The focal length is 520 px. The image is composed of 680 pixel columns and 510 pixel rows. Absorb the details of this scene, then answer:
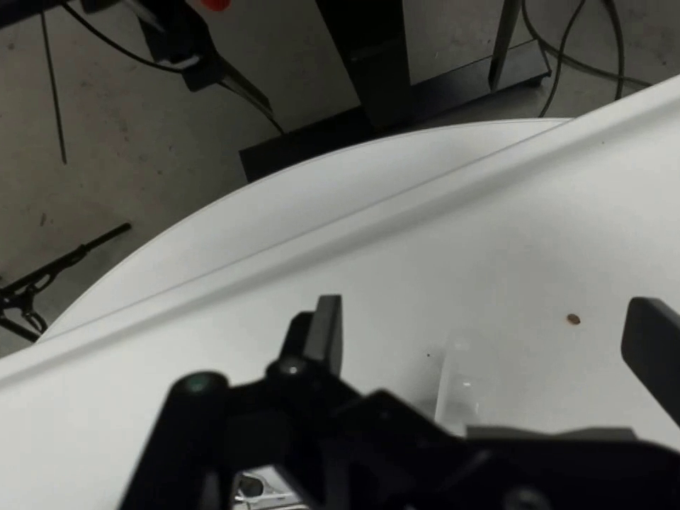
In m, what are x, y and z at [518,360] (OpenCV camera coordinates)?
(0.109, 0.064, 0.308)

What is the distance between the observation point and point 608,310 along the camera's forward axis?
297 mm

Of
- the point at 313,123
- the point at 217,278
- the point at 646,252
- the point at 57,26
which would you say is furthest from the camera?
the point at 57,26

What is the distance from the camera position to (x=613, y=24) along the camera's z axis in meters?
0.97

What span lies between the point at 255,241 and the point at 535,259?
0.19 metres

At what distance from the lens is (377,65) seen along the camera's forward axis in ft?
2.32

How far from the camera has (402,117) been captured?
3.272 ft

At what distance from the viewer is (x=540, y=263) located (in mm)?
303

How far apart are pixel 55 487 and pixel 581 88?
1031 millimetres

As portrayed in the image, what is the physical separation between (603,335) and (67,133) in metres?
1.37

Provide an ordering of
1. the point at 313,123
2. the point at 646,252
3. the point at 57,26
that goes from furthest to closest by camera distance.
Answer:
the point at 57,26 → the point at 313,123 → the point at 646,252

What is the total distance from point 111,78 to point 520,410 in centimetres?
130.5

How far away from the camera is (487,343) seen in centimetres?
31.1

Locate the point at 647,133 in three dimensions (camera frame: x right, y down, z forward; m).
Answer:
(0.178, -0.071, 0.289)

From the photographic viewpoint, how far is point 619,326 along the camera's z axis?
0.972 ft

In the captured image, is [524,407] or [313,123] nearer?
[524,407]

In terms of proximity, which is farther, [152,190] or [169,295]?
[152,190]

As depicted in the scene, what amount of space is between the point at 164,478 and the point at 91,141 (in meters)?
1.41

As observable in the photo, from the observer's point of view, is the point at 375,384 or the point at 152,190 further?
the point at 152,190

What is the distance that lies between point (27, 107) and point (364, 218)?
1.36 meters

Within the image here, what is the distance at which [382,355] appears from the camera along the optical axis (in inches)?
12.74

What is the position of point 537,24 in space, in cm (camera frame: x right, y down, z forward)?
(39.2, -45.7, 100.1)

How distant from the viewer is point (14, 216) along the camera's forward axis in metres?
1.38
